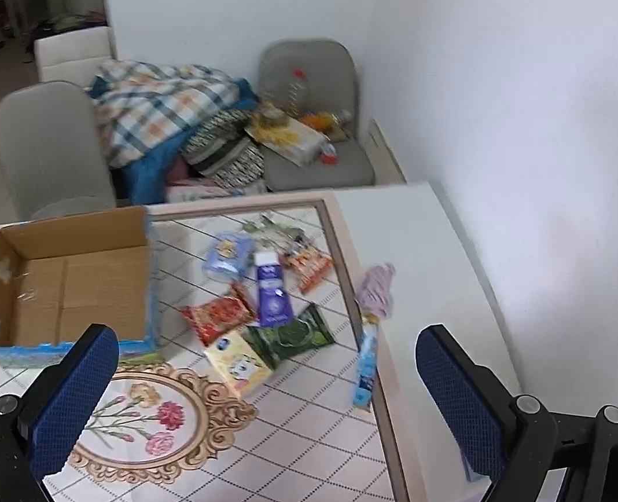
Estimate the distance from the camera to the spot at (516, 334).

Maybe 63.1 centimeters.

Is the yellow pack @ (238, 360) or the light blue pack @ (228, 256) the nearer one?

It looks like the yellow pack is nearer.

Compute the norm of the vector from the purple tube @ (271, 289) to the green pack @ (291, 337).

Roughly 10.3 centimeters.

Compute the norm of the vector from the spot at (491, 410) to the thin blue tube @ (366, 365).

About 50.1 centimeters, straight-line.

